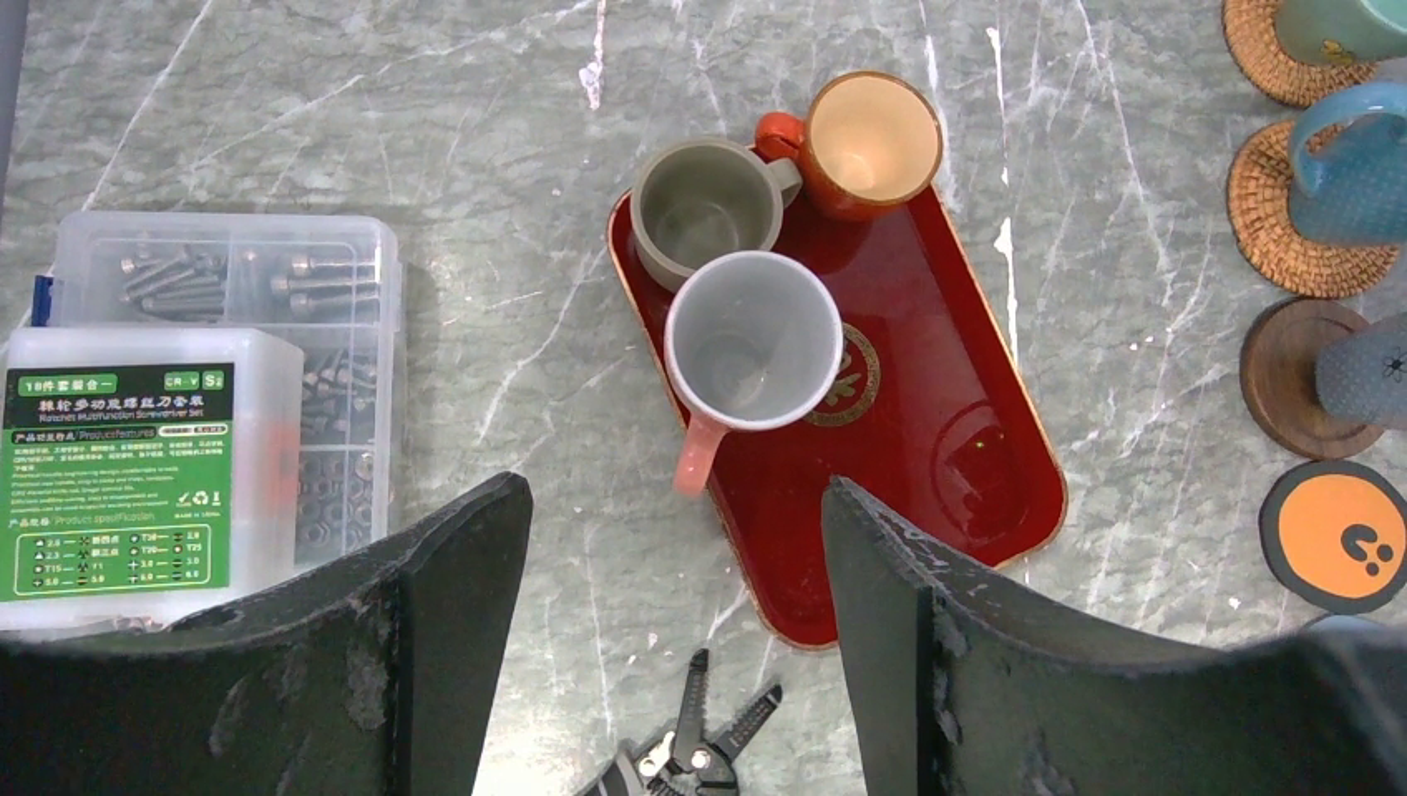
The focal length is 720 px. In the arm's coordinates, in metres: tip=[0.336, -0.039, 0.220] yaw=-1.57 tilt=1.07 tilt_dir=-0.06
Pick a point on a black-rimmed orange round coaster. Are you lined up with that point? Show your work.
Black-rimmed orange round coaster: pixel (1336, 509)
Where the gripper would land, going straight down: (639, 510)
Offset right in the picture ≈ 0.379 m
Offset up in the picture ≈ 0.005 m
Picture right, in the arm's axes = (cos(yaw), sin(yaw)) = (cos(-1.57), sin(-1.57)) = (0.001, -1.000)
Picture up, in the arm's axes = (-sin(yaw), cos(yaw)) = (1.000, 0.001)
Move = offset right × picture right + offset up × picture up = 0.379 × (0.001, -1.000) + 0.005 × (1.000, 0.001) = (0.005, -0.379) m
New position = tip + move = (0.336, -0.039) + (0.005, -0.379) = (0.341, -0.418) m
Distance to move = √(0.005² + (-0.379)²) = 0.379 m
Lined up (within 0.02 m)? 0.379 ≥ 0.02, so no
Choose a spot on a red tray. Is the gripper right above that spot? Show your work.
Red tray: pixel (925, 430)
Where the gripper would land, going straight down: (639, 510)
Offset right in the picture ≈ 0.145 m
Offset up in the picture ≈ 0.042 m
Picture right, in the arm's axes = (cos(yaw), sin(yaw)) = (cos(-1.57), sin(-1.57)) = (0.001, -1.000)
Picture up, in the arm's axes = (-sin(yaw), cos(yaw)) = (1.000, 0.001)
Move = offset right × picture right + offset up × picture up = 0.145 × (0.001, -1.000) + 0.042 × (1.000, 0.001) = (0.042, -0.145) m
New position = tip + move = (0.336, -0.039) + (0.042, -0.145) = (0.378, -0.184) m
Distance to move = √(0.042² + (-0.145)²) = 0.151 m
Lined up (within 0.02 m)? 0.151 ≥ 0.02, so no
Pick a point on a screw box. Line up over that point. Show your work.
Screw box: pixel (296, 277)
Where the gripper would land, going straight down: (639, 510)
Offset right in the picture ≈ -0.152 m
Offset up in the picture ≈ 0.095 m
Picture right, in the arm's axes = (cos(yaw), sin(yaw)) = (cos(-1.57), sin(-1.57)) = (0.001, -1.000)
Picture up, in the arm's axes = (-sin(yaw), cos(yaw)) = (1.000, 0.001)
Move = offset right × picture right + offset up × picture up = -0.152 × (0.001, -1.000) + 0.095 × (1.000, 0.001) = (0.095, 0.152) m
New position = tip + move = (0.336, -0.039) + (0.095, 0.152) = (0.431, 0.113) m
Distance to move = √(0.095² + 0.152²) = 0.179 m
Lined up already (within 0.02 m)? 0.179 ≥ 0.02, so no
